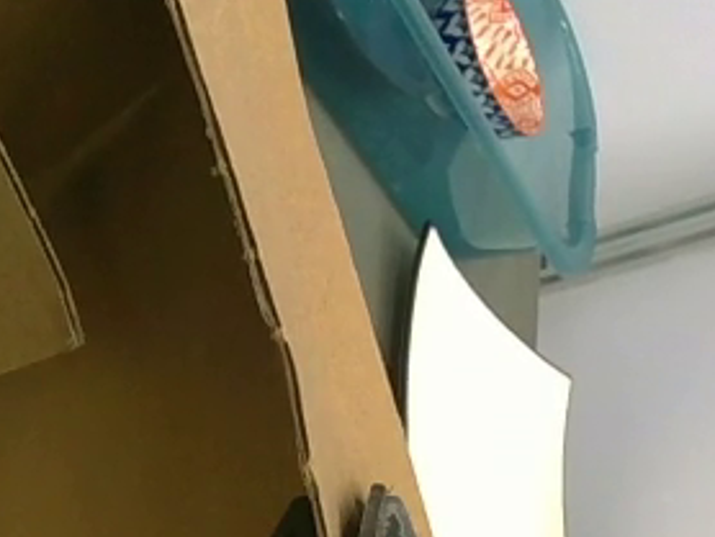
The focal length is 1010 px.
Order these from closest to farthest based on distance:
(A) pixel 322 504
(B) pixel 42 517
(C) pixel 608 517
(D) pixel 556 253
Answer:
(A) pixel 322 504
(B) pixel 42 517
(D) pixel 556 253
(C) pixel 608 517

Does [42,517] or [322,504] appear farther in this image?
[42,517]

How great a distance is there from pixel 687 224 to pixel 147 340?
0.74 metres

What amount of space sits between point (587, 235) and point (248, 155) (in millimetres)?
546

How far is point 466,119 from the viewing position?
0.52 metres

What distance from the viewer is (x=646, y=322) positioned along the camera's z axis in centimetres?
80.8

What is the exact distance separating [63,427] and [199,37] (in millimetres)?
86

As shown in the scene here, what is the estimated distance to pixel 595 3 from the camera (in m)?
0.74

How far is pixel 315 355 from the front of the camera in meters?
0.14

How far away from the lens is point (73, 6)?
0.433 feet

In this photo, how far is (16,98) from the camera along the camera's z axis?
0.14m

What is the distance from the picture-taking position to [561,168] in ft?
2.34

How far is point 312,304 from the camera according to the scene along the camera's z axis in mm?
139

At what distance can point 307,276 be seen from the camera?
0.14m

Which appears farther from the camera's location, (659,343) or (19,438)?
(659,343)

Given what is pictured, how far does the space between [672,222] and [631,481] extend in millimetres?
247

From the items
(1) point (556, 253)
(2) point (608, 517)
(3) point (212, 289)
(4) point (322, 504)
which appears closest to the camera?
(4) point (322, 504)

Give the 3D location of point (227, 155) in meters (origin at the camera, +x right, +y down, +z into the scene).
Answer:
(-0.015, -0.013, 0.123)

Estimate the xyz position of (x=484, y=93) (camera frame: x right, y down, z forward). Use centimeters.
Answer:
(8.0, -10.8, 64.9)

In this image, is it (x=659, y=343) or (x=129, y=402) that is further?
(x=659, y=343)

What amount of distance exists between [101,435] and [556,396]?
1.804 ft

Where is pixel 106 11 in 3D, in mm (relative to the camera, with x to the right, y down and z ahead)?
(-32, -33, 134)

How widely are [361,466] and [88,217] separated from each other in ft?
0.21
